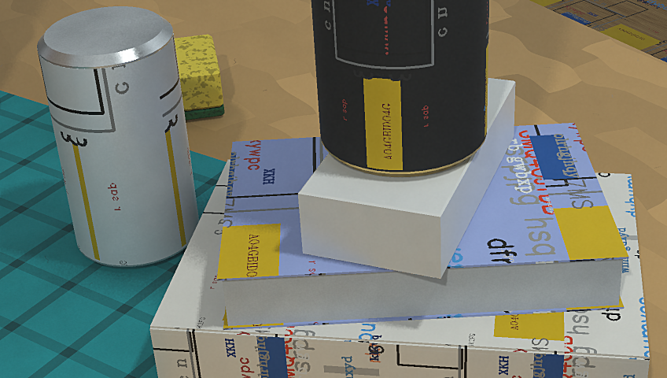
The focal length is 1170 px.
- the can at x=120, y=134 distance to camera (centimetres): 56.1
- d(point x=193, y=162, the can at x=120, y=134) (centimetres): 13.8
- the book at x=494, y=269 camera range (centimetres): 49.6
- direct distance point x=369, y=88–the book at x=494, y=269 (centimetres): 9.6
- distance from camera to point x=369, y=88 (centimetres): 47.1
